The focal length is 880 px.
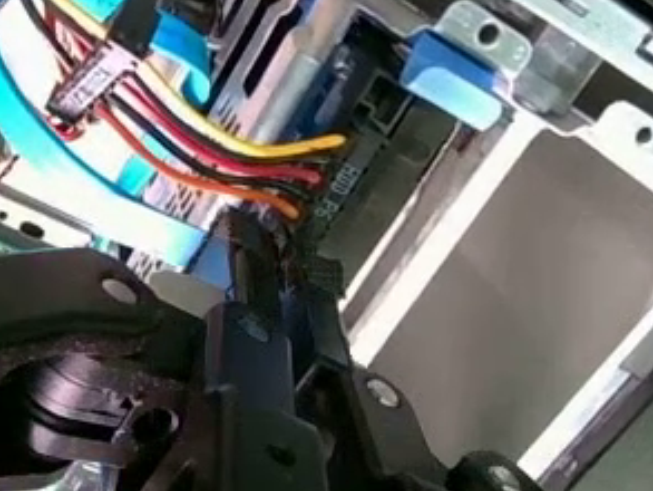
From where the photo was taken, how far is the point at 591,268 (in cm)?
22.2

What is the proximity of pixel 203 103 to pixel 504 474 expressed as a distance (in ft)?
0.43

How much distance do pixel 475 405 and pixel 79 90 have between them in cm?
14.9

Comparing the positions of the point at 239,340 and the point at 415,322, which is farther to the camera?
the point at 415,322

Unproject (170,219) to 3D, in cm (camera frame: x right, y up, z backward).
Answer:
(-2.7, 0.4, -15.0)

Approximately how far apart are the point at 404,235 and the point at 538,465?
2.21 inches

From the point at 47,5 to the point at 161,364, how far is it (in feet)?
0.21

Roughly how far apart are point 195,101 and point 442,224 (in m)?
0.08

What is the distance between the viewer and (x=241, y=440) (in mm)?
90

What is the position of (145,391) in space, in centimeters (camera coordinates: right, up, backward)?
(-2.3, -1.8, -10.8)

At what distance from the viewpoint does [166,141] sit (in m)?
0.15

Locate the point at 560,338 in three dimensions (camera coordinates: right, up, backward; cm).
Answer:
(5.6, -2.3, -22.0)

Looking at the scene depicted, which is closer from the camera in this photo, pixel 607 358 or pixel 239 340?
pixel 239 340

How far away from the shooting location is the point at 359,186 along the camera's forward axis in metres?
0.17

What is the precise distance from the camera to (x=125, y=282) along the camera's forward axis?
0.11 m

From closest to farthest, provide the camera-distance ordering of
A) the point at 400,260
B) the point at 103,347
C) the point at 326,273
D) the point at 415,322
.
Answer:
the point at 103,347, the point at 326,273, the point at 400,260, the point at 415,322

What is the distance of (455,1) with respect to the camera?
15.2cm

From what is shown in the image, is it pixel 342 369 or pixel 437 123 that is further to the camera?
pixel 437 123

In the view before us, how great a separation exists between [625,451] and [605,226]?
6.4cm

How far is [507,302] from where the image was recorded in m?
0.25

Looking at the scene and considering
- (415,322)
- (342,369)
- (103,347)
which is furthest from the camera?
(415,322)

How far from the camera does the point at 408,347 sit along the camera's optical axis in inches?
11.53

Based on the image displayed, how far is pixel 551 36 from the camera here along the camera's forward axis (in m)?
0.16
